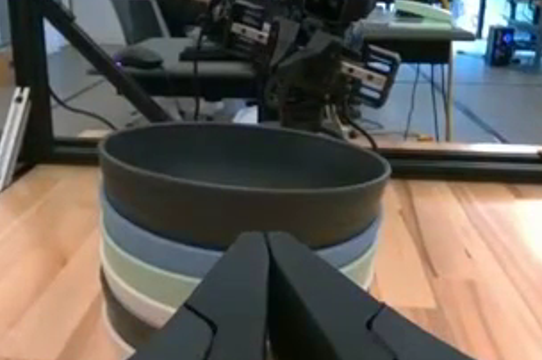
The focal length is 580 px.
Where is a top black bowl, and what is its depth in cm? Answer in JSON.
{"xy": [195, 198], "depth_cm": 25.2}
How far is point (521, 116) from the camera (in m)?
4.38
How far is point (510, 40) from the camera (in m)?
5.26
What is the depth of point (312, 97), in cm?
59.8
